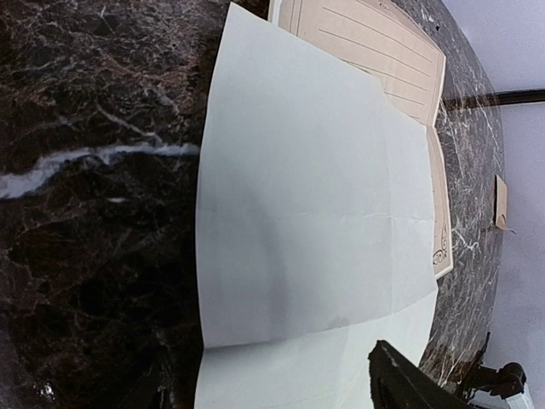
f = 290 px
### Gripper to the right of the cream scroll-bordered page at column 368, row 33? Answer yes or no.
No.

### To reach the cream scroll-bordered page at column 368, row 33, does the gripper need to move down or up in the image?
Up.

